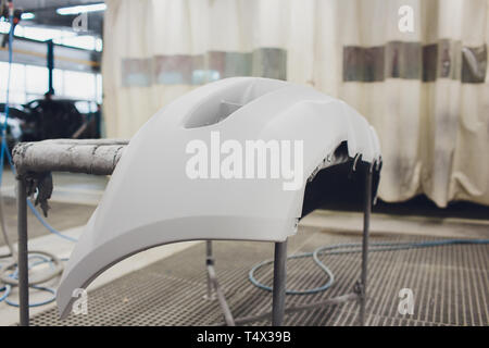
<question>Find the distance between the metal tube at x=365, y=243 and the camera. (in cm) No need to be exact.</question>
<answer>284</answer>
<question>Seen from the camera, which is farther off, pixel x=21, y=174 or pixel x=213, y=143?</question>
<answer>pixel x=21, y=174</answer>
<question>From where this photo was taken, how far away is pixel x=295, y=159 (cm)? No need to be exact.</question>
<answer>165</answer>
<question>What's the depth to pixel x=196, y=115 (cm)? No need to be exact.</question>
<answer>177</answer>
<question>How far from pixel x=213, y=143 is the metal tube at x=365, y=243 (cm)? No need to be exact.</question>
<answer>140</answer>
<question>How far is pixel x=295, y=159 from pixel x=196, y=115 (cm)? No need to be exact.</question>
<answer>33</answer>
